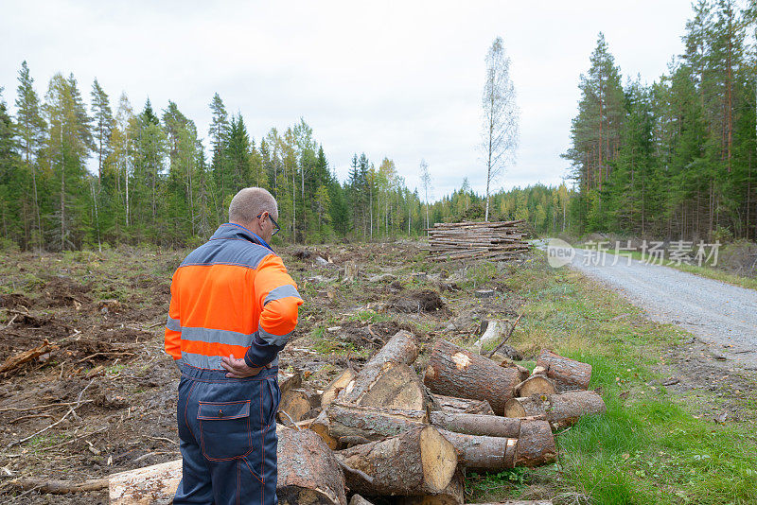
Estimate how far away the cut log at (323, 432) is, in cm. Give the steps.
Endpoints: (322, 410), (337, 449)
Physical size ≈ 37.8 cm
Size in pixels = √((337 − 322)² + (449 − 410)²) = 42 px
Focal length ≈ 380 px
Depth = focal length × physical size ÷ size in pixels = 380 × 37.8 ÷ 42 = 342.0 cm
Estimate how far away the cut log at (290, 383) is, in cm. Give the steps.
Endpoints: (282, 370), (282, 395)
Physical size ≈ 28.1 cm
Size in pixels = 395 − 370 = 25 px
Depth = focal length × physical size ÷ size in pixels = 380 × 28.1 ÷ 25 = 427.1 cm
